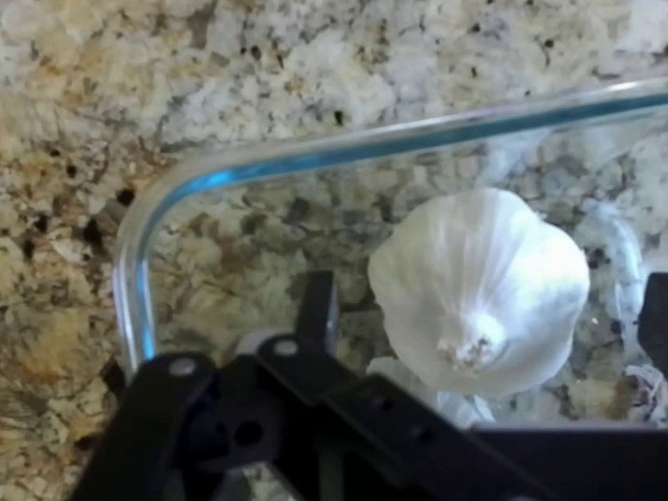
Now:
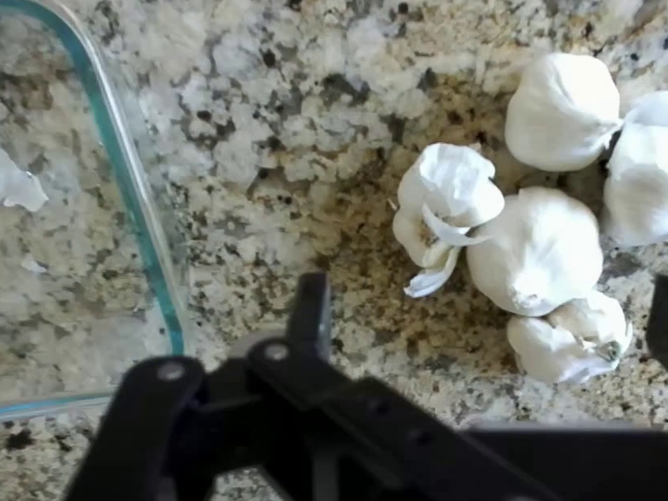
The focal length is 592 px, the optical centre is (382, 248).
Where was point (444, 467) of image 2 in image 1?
on the gripper
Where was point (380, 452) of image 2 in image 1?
on the gripper
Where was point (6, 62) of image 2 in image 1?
hidden
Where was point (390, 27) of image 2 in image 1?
out of view
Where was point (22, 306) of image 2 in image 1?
out of view
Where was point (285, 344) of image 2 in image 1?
on the gripper
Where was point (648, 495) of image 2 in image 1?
on the gripper
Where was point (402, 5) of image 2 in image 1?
out of view
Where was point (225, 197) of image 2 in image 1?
out of view
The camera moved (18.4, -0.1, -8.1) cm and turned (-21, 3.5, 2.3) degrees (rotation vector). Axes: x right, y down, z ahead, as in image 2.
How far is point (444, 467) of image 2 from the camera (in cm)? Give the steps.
Same point in image 1: it moves with the camera, so can't triangulate
Estimated depth ≈ 7.7 cm
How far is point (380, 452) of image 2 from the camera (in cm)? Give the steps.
Same point in image 1: it moves with the camera, so can't triangulate
Estimated depth ≈ 8.2 cm
